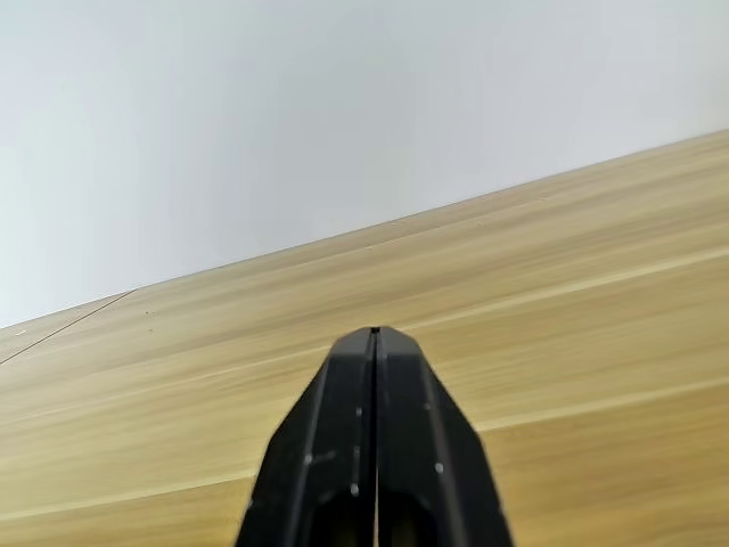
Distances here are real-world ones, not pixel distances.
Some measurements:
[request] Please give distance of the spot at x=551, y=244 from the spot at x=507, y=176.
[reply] ~254 mm
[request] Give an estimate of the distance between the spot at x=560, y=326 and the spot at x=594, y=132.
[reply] ~463 mm
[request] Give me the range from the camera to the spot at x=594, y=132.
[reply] ~536 mm
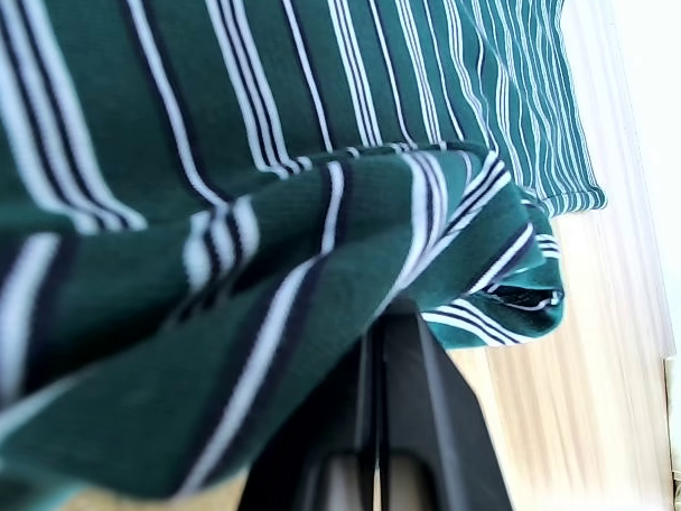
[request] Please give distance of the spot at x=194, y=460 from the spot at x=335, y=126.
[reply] ~107 mm
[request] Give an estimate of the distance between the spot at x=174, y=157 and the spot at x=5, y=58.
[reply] ~36 mm
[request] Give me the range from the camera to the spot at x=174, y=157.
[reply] ~91 mm
